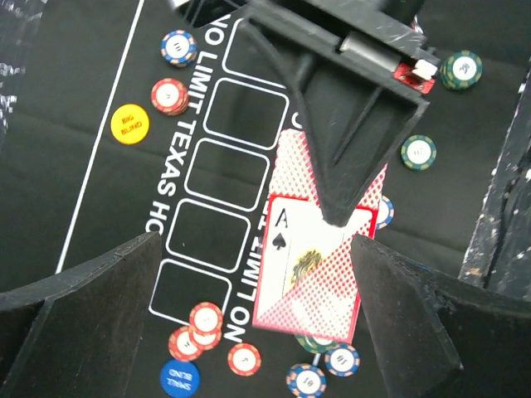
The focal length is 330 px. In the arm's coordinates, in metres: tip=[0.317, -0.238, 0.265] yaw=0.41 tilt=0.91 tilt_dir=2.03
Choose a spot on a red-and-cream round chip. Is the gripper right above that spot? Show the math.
Red-and-cream round chip: at (181, 347)
Spot straight below the gripper: (261, 234)
Offset right in the image ~ -0.108 m
Offset up in the image ~ -0.150 m
Image right, in the arm's axes = (cos(yaw), sin(yaw)) = (cos(0.41), sin(0.41)) = (0.917, 0.399)
Image up, in the arm's axes = (-sin(yaw), cos(yaw)) = (-0.399, 0.917)
Move = offset right * image right + offset up * image up = -0.108 * (0.917, 0.399) + (-0.150) * (-0.399, 0.917) = (-0.039, -0.181) m
Target = tip + move = (0.317, -0.238) + (-0.039, -0.181) = (0.278, -0.419) m
Length of the move = sqrt((-0.039)**2 + (-0.181)**2) = 0.185 m
Lined up (within 0.02 m)? 0.185 >= 0.02, so no
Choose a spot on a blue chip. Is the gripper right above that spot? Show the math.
Blue chip: at (386, 213)
Spot straight below the gripper: (261, 234)
Offset right in the image ~ 0.136 m
Offset up in the image ~ 0.014 m
Image right, in the arm's axes = (cos(yaw), sin(yaw)) = (cos(0.41), sin(0.41)) = (0.917, 0.399)
Image up, in the arm's axes = (-sin(yaw), cos(yaw)) = (-0.399, 0.917)
Move = offset right * image right + offset up * image up = 0.136 * (0.917, 0.399) + 0.014 * (-0.399, 0.917) = (0.119, 0.067) m
Target = tip + move = (0.317, -0.238) + (0.119, 0.067) = (0.436, -0.171) m
Length of the move = sqrt(0.119**2 + 0.067**2) = 0.137 m
Lined up (within 0.02 m)? 0.137 >= 0.02, so no
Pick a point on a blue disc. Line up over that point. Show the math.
Blue disc: at (179, 376)
Spot straight below the gripper: (261, 234)
Offset right in the image ~ -0.112 m
Offset up in the image ~ -0.189 m
Image right, in the arm's axes = (cos(yaw), sin(yaw)) = (cos(0.41), sin(0.41)) = (0.917, 0.399)
Image up, in the arm's axes = (-sin(yaw), cos(yaw)) = (-0.399, 0.917)
Move = offset right * image right + offset up * image up = -0.112 * (0.917, 0.399) + (-0.189) * (-0.399, 0.917) = (-0.027, -0.218) m
Target = tip + move = (0.317, -0.238) + (-0.027, -0.218) = (0.290, -0.456) m
Length of the move = sqrt((-0.027)**2 + (-0.218)**2) = 0.220 m
Lined up before moving (within 0.02 m)? 0.220 >= 0.02, so no
